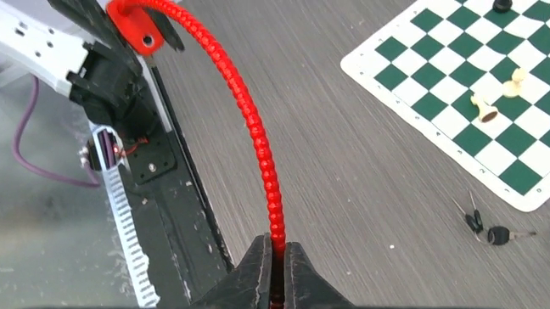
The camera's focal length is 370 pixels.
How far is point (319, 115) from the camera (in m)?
0.537
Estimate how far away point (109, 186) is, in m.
0.563
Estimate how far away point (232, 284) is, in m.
0.094
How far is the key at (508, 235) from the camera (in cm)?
43.3
